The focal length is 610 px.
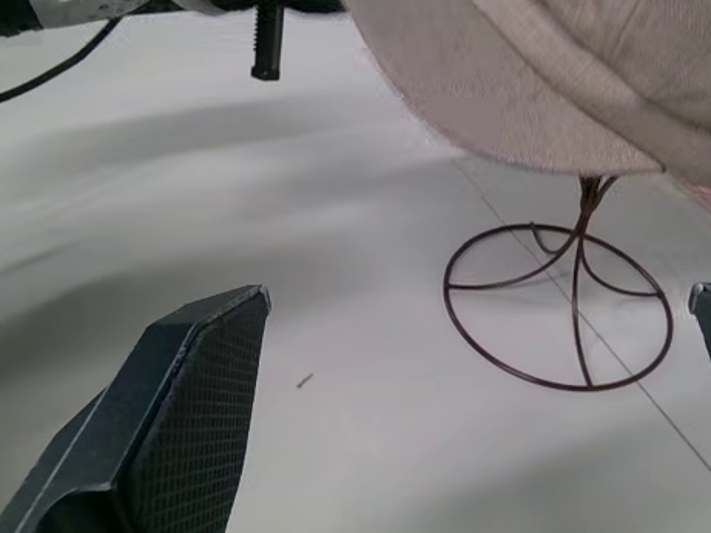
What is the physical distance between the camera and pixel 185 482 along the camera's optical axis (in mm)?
69

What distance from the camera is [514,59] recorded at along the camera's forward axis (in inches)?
9.76

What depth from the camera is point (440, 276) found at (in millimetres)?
434

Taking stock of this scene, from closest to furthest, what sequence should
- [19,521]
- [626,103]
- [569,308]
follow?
[19,521], [626,103], [569,308]

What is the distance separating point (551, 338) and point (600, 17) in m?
0.236

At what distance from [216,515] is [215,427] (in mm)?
11

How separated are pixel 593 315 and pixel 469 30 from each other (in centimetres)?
23.3

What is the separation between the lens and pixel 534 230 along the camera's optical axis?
1.511 ft

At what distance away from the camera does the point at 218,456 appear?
0.256 feet

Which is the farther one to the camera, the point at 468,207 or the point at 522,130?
the point at 468,207

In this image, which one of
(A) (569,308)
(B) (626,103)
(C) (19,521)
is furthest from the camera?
(A) (569,308)

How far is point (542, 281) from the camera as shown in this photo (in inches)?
16.93

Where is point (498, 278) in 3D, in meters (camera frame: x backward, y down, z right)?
(-0.431, 0.008, 0.103)

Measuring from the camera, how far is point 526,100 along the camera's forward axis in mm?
232

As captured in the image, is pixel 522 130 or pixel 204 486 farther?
pixel 522 130

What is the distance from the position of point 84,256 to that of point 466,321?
0.898 ft

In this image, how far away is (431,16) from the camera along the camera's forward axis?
0.849 feet

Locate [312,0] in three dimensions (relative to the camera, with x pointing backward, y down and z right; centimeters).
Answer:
(-30.6, -13.3, -2.1)

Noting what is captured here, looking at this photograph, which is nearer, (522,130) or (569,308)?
(522,130)

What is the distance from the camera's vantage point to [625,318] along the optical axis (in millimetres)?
406

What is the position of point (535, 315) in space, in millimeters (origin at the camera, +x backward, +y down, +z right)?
(-409, 33, 124)

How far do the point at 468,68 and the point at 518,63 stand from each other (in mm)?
24

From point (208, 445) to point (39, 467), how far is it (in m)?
0.019
